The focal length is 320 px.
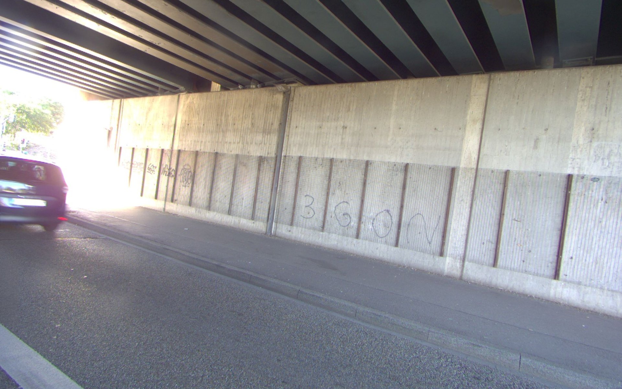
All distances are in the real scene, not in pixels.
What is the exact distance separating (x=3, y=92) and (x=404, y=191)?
8402 centimetres

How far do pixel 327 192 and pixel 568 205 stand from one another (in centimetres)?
534

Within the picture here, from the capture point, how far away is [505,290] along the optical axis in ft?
21.8

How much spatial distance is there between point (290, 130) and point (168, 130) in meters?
6.11

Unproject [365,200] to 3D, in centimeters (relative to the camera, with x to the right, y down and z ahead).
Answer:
(140, -8, 835)

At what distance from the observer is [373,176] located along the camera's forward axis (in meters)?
8.31

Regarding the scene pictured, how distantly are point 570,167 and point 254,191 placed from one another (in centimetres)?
808

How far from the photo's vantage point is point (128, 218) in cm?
1020

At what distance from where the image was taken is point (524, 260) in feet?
21.5

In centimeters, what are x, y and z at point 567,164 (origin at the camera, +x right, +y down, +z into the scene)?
(501, -72, 627)

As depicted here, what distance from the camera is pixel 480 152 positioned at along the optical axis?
7.10 metres

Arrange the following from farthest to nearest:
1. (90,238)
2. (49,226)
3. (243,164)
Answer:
(243,164), (90,238), (49,226)

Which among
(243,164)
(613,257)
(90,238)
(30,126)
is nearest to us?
(613,257)

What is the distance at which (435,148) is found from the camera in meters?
7.56

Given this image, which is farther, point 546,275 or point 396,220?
point 396,220

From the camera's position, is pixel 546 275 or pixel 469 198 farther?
pixel 469 198

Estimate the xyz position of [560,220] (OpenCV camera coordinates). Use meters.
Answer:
(4.88, 0.33, 6.28)

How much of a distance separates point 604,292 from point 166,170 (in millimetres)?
13566

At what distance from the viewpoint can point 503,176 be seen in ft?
22.4

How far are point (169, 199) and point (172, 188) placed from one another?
1.56 ft

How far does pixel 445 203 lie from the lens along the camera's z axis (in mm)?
7411

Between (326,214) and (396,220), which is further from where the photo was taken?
(326,214)

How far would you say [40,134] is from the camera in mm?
58334
